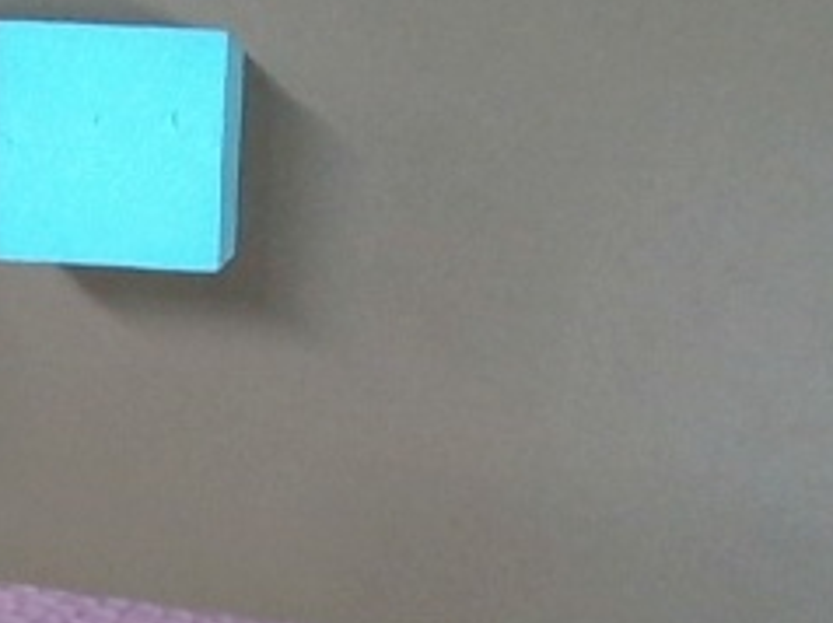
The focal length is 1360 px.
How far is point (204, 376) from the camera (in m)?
0.413
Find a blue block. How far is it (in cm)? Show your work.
Pixel: (117, 117)
Endpoints: (110, 265), (119, 27)
Size in the image = sqrt((119 - 110)^2 + (265 - 27)^2) = 238 px
Physical size: about 5.8 cm
Distance = focal length * physical size / size in the image = 1360 * 5.8 / 238 = 33.1 cm
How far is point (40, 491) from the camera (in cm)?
42.5
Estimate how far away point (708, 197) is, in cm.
39.0
